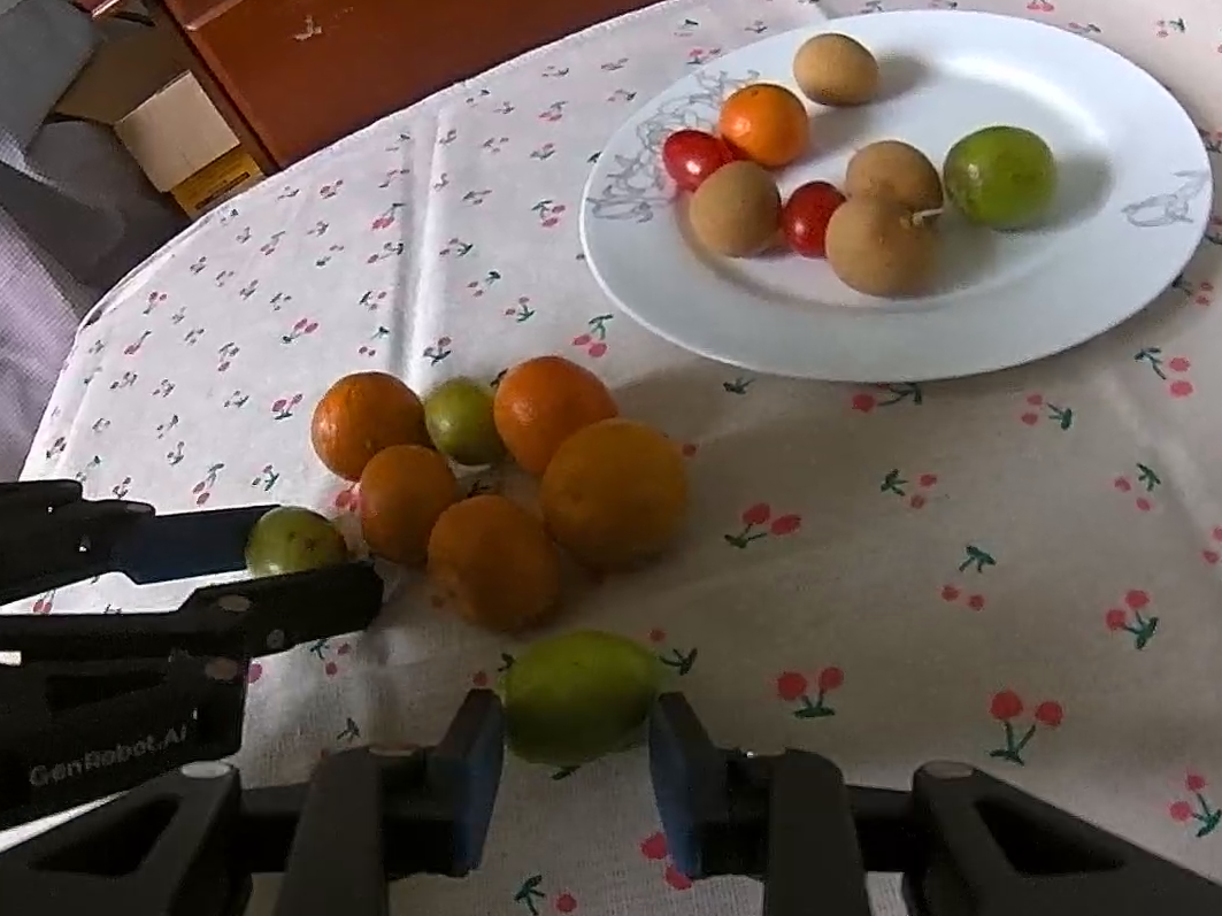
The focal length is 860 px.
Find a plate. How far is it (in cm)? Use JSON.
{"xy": [1014, 295], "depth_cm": 19.5}
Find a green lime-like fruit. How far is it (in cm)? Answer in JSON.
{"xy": [1000, 170], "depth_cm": 19.5}
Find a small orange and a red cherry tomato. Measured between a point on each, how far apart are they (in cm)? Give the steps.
Small orange: at (362, 415), depth ≈ 24.1 cm
Red cherry tomato: at (809, 207), depth ≈ 22.5 cm
Difference in the image plane ≈ 14.0 cm
Depth difference = 24.1 - 22.5 = 1.6 cm
Distance = sqrt(difference in the image plane^2 + depth difference^2) = sqrt(14.0^2 + 1.6^2) = 14.1 cm
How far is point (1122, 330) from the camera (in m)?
0.184
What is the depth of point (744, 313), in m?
0.223
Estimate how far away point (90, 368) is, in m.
0.408
